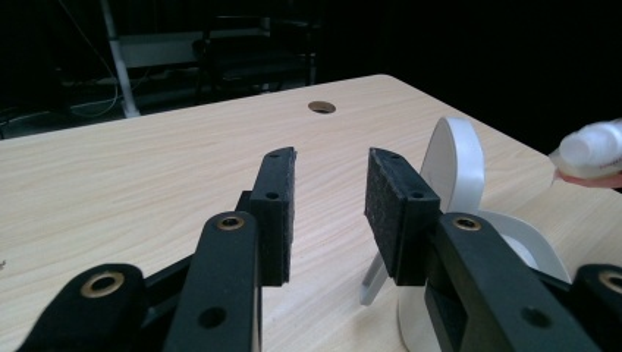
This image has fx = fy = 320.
Please give distance of the container seen at (531, 239) from point (531, 151). Tell me briefly.
Roughly 381 millimetres in a straight line.
Please give distance of point (420, 191) from point (386, 210). Tell me briefly.
Roughly 13 millimetres in a straight line.
Please give distance of point (462, 159) from point (122, 116). Tell me briefly.
Roughly 1743 millimetres in a straight line.
Please give distance of point (499, 182) from point (313, 311). Tell me briefly.
Roughly 333 millimetres in a straight line.
How far away from the viewer does the container seen at (531, 239) sit? Tell me briefly.
About 220 millimetres from the camera.
